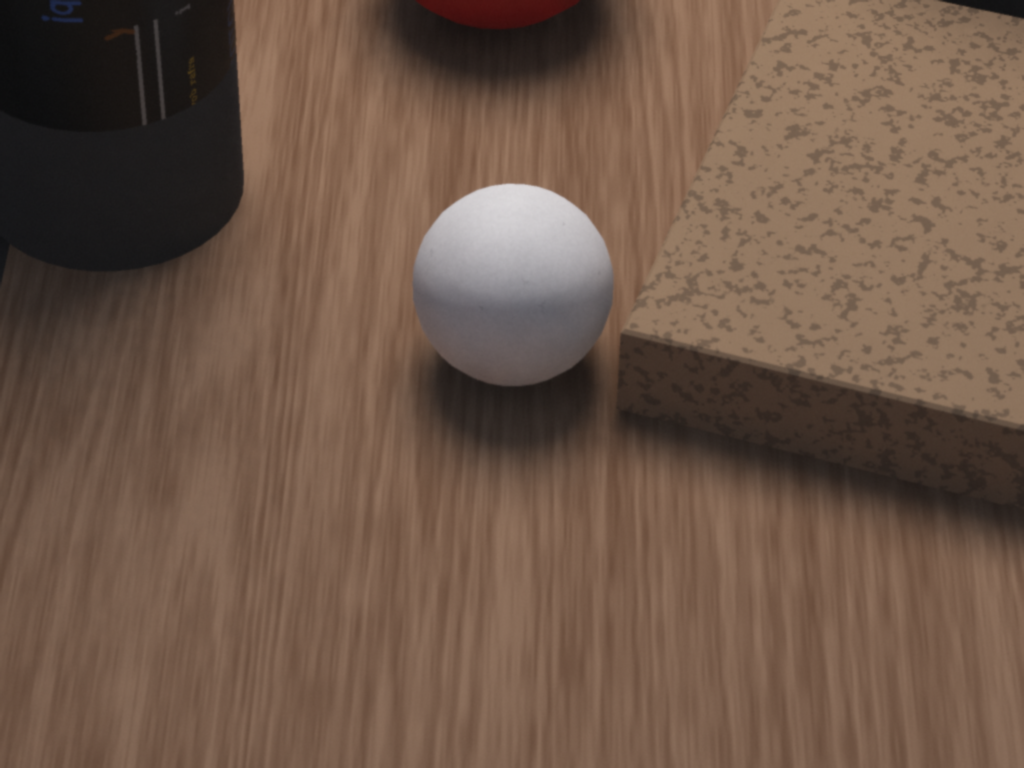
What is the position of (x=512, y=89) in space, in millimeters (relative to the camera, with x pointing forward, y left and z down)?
(726, 0, -71)

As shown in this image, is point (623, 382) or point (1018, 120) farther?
point (1018, 120)

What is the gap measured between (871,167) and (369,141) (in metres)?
0.121

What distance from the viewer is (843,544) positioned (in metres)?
0.618

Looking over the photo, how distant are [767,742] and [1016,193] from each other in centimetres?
15.2

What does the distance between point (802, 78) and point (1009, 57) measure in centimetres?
4.9

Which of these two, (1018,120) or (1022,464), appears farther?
(1018,120)

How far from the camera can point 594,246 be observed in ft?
2.074

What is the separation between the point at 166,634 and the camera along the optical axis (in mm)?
598

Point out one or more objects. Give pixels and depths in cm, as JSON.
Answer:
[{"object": "ball", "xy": [513, 285], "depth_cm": 62.1}]

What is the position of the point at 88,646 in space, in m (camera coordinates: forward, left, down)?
(0.595, 0.083, 0.052)

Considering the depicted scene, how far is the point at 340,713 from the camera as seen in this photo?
0.584 m

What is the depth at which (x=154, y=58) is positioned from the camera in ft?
2.100

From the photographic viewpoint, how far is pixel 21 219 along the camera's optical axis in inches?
26.49

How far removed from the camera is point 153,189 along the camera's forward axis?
2.176 feet

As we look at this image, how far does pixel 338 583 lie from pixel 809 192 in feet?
0.461

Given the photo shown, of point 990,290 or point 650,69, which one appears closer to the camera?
point 990,290

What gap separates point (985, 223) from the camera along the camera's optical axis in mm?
656
